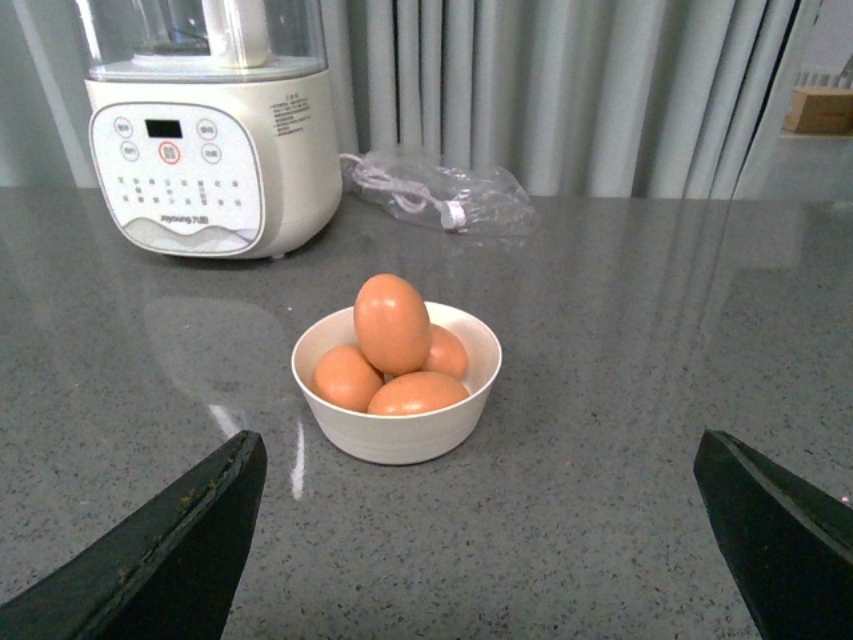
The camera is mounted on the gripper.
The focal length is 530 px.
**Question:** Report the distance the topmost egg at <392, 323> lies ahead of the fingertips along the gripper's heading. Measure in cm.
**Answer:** Roughly 17.5 cm.

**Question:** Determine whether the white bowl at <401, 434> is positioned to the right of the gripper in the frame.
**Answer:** Nope.

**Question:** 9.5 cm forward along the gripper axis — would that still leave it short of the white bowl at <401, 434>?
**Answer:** Yep.

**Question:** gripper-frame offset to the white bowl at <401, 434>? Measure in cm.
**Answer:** Left by 2.1 cm / down by 11.0 cm / forward by 12.8 cm.

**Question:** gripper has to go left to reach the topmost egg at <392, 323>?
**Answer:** Yep.

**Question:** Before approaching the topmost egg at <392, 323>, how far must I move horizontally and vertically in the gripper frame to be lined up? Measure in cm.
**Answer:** Left by 2.8 cm / down by 7.3 cm.

